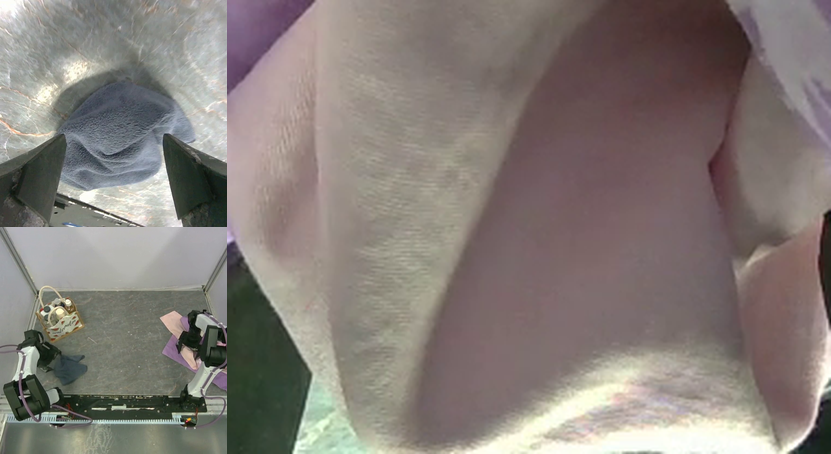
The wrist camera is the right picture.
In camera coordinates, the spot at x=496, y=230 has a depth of 101 mm.
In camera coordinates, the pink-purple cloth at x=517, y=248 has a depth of 102 mm.
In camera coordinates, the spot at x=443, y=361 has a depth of 100 mm.
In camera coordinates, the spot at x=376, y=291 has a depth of 95 mm.
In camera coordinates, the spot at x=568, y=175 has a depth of 103 mm.
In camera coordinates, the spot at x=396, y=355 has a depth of 97 mm.
